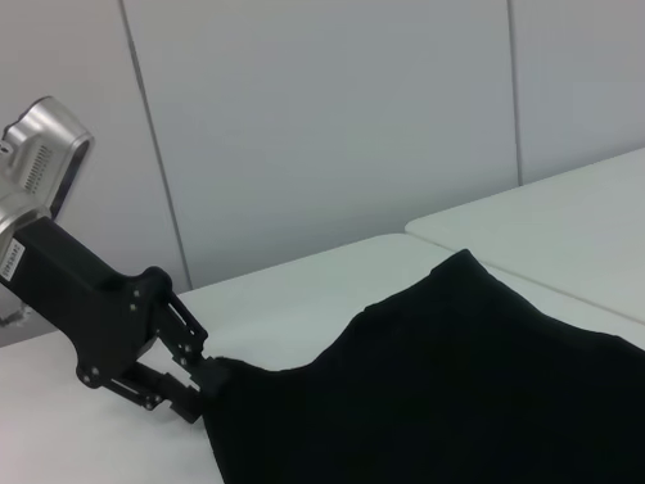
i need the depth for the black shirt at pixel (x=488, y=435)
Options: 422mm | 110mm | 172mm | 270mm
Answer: 422mm
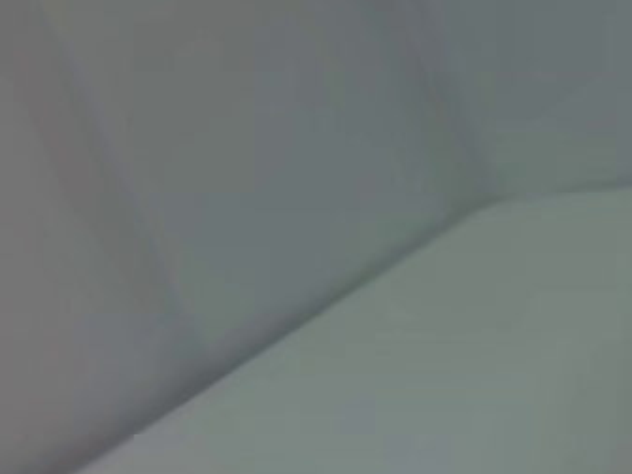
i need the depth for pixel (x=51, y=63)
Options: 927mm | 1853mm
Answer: 927mm
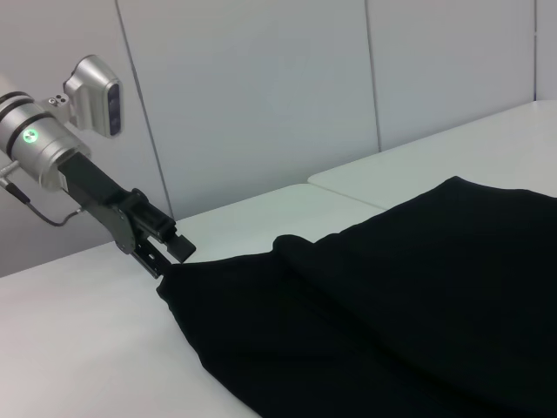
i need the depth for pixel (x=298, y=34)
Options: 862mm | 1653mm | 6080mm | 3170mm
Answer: 862mm
